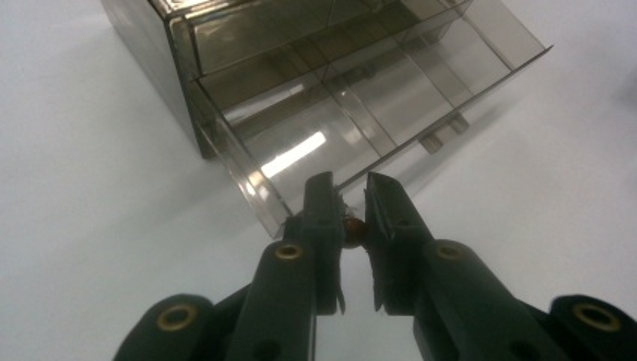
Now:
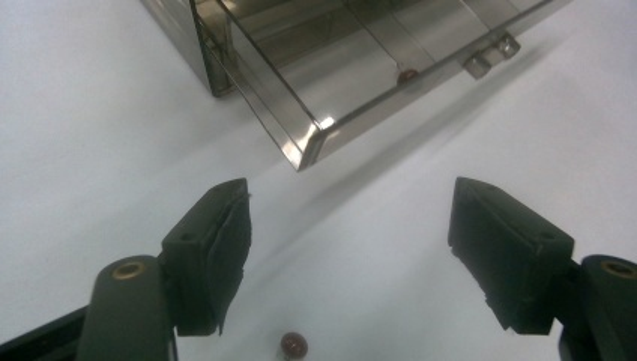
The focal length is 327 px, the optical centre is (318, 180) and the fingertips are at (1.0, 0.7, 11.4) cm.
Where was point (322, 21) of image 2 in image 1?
[298, 94]
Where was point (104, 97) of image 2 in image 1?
[105, 158]
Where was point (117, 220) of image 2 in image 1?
[116, 275]
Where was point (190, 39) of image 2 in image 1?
[182, 113]
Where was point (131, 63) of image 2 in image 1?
[129, 125]
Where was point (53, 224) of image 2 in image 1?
[58, 280]
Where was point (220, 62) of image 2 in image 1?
[208, 138]
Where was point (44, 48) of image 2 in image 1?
[52, 113]
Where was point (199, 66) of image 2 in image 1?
[190, 132]
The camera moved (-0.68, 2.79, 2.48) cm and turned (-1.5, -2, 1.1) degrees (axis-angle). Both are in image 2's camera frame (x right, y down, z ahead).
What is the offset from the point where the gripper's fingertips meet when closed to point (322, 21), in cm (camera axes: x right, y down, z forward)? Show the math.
Same point in image 1: (298, 94)
Lens distortion: small
With the camera's turn undone = (298, 94) rotated by (1.5, 2, -1.1) degrees = (308, 85)
Disparity in y = 85 - 21 = 64 px
Pixels from centre = 85 - 180 = -95 px
Depth = (focal length * move down - pixels from centre * move ahead) / disparity = (327 * 2.79 - (-95) * 2.48) / 64 = (912.33 - (-235.6)) / 64 = 1147.93 / 64 = 17.9 cm
Right of the camera = (x - centre x) * depth / focal length = (322 - 318) * 17.9 / 327 = 0.2 cm
Down from the camera = (y - centre y) * depth / focal length = (21 - 180) * 17.9 / 327 = -8.7 cm
From the fingertips = (right, down, depth) - fingertips = (0.2, -8.7, 17.9) - (1.0, 0.7, 11.4) = (-0.8, -9.4, 6.5) cm
Between the fingers? no
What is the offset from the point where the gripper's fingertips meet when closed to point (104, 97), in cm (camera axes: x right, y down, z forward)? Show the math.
Same point in image 1: (105, 158)
Lens distortion: small
With the camera's turn undone = (105, 158) rotated by (1.5, 2, -1.1) degrees = (120, 154)
Disparity in y = 154 - 97 = 57 px
Pixels from centre = 154 - 180 = -26 px
Depth = (focal length * move down - pixels from centre * move ahead) / disparity = (327 * 2.79 - (-26) * 2.48) / 57 = (912.33 - (-64.48)) / 57 = 976.81 / 57 = 17.1 cm
Right of the camera = (x - centre x) * depth / focal length = (104 - 318) * 17.1 / 327 = -11.2 cm
Down from the camera = (y - centre y) * depth / focal length = (97 - 180) * 17.1 / 327 = -4.3 cm
From the fingertips = (right, down, depth) - fingertips = (-11.2, -4.3, 17.1) - (1.0, 0.7, 11.4) = (-12.2, -5.0, 5.7) cm
Between the fingers? no
